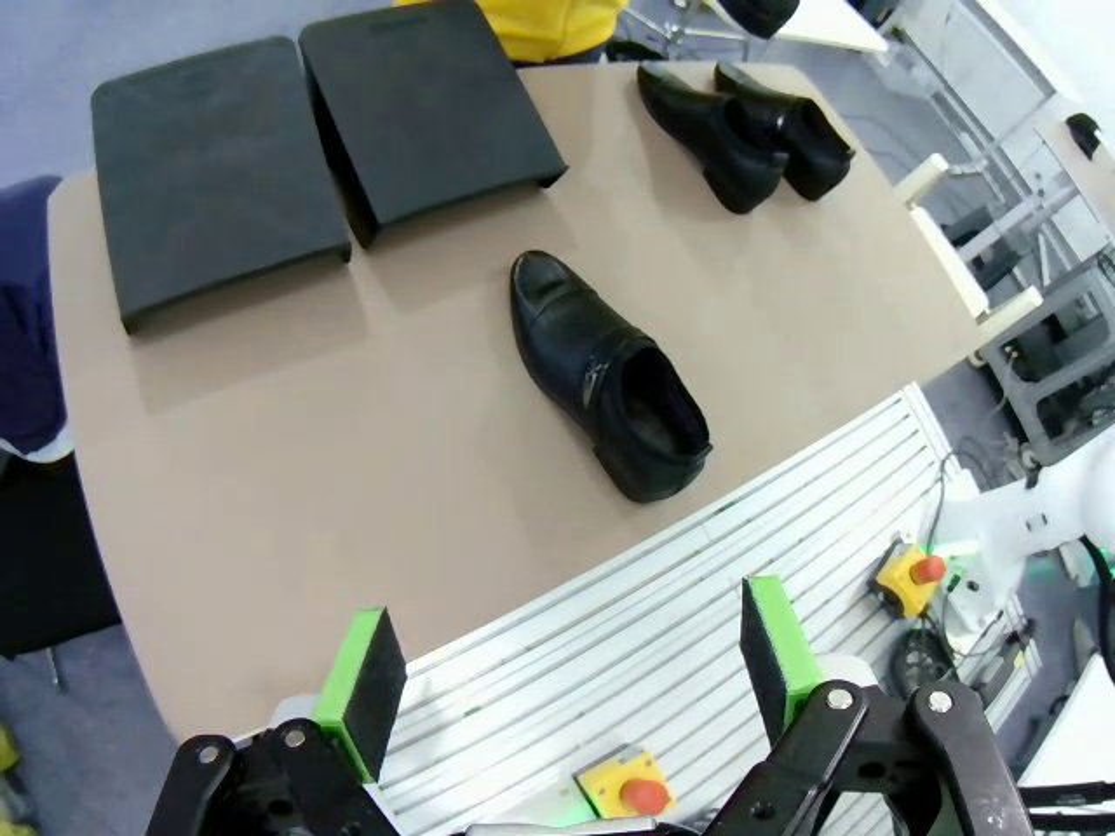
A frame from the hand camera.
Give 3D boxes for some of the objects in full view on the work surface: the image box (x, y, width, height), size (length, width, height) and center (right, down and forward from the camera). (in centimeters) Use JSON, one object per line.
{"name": "black leather shoe", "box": [510, 251, 201, 252], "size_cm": [26.2, 8.6, 9.5], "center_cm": [3.3, -4.8, 56.6]}

